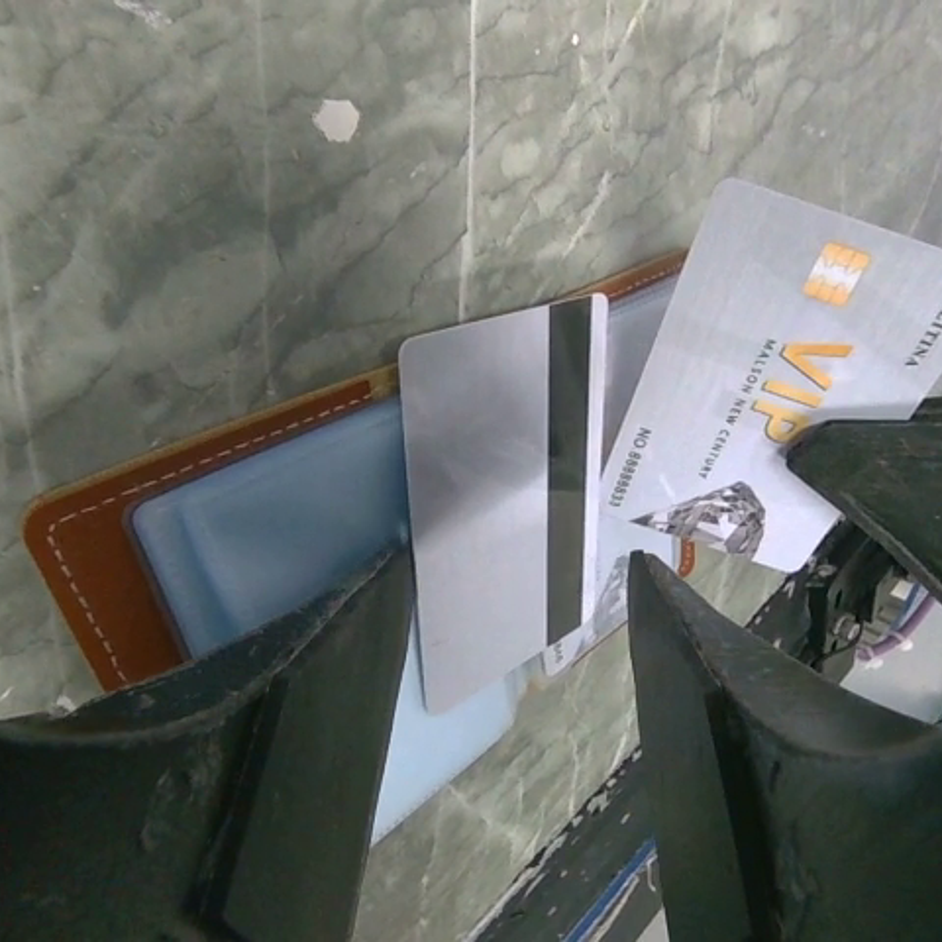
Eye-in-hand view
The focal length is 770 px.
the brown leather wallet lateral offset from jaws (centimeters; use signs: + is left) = 7
